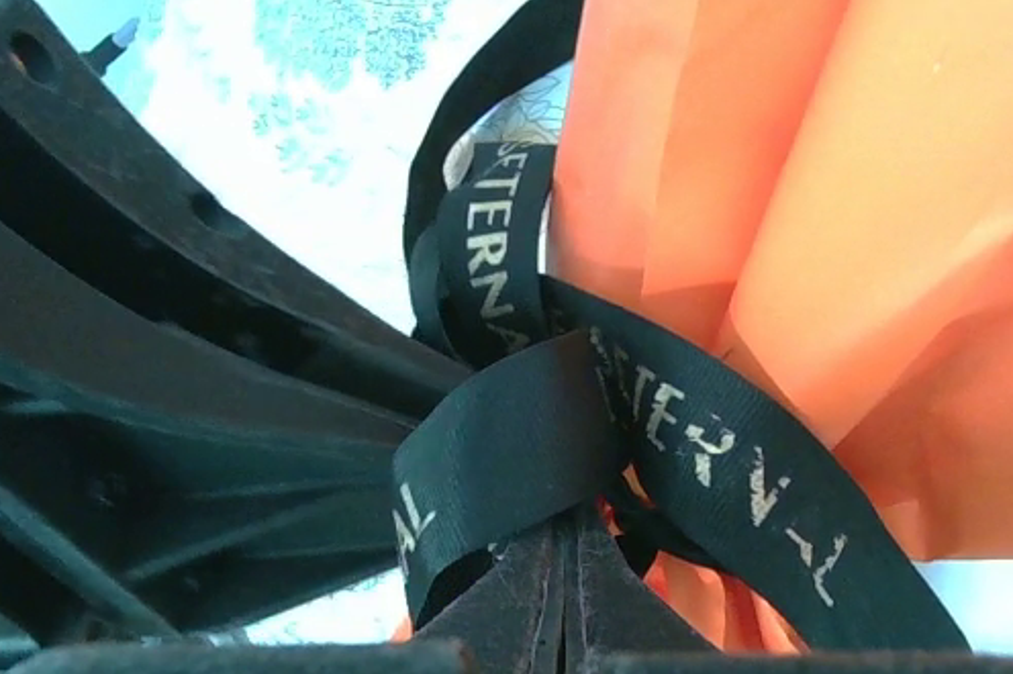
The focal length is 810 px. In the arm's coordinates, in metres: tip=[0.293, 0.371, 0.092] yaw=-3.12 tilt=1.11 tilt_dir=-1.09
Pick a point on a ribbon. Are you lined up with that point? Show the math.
Ribbon: at (738, 462)
Where the gripper would land, going straight down: (568, 520)
Offset right in the picture ≈ 0.035 m
Offset up in the picture ≈ 0.010 m
Picture right, in the arm's axes = (cos(yaw), sin(yaw)) = (cos(-3.12), sin(-3.12)) = (-1.000, -0.022)
Picture up, in the arm's axes = (-sin(yaw), cos(yaw)) = (0.022, -1.000)
Move = offset right × picture right + offset up × picture up = 0.035 × (-1.000, -0.022) + 0.010 × (0.022, -1.000) = (-0.035, -0.011) m
Goal = tip + move = (0.293, 0.371) + (-0.035, -0.011) = (0.258, 0.360) m
Length of the move = √((-0.035)² + (-0.011)²) = 0.037 m
Lined up (within 0.02 m)? 0.037 ≥ 0.02, so no
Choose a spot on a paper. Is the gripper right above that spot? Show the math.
Paper: at (942, 176)
Where the gripper would land, going straight down: (568, 520)
Offset right in the picture ≈ 0.070 m
Offset up in the picture ≈ 0.045 m
Picture right, in the arm's axes = (cos(yaw), sin(yaw)) = (cos(-3.12), sin(-3.12)) = (-1.000, -0.022)
Picture up, in the arm's axes = (-sin(yaw), cos(yaw)) = (0.022, -1.000)
Move = offset right × picture right + offset up × picture up = 0.070 × (-1.000, -0.022) + 0.045 × (0.022, -1.000) = (-0.069, -0.047) m
Goal = tip + move = (0.293, 0.371) + (-0.069, -0.047) = (0.224, 0.324) m
Length of the move = √((-0.069)² + (-0.047)²) = 0.083 m
Lined up (within 0.02 m)? 0.083 ≥ 0.02, so no
